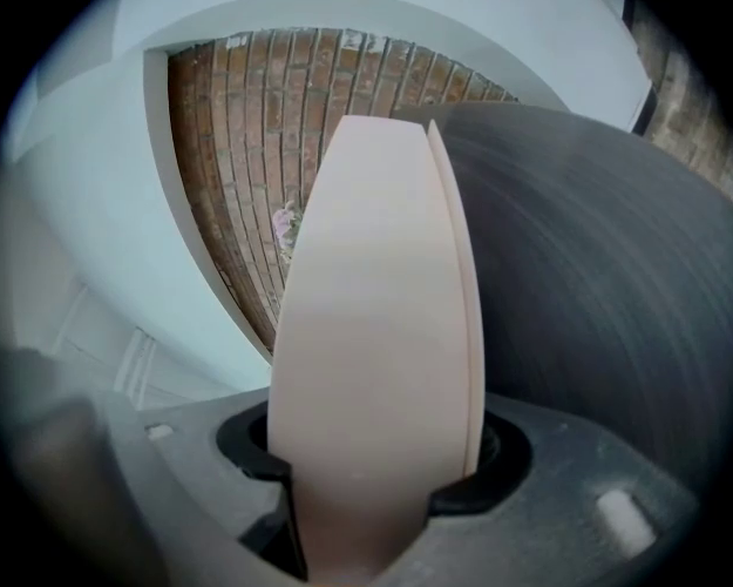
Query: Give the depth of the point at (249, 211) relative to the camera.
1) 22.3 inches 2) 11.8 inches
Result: 1) 22.3 inches
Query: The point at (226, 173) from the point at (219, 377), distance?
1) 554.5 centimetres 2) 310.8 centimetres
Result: 2) 310.8 centimetres
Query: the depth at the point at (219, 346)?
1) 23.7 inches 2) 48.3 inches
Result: 2) 48.3 inches
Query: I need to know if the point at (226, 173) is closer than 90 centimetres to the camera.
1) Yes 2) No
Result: 1) Yes
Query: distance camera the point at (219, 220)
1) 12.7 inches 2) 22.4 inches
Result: 2) 22.4 inches
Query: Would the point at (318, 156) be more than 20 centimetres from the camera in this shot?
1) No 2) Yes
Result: 2) Yes
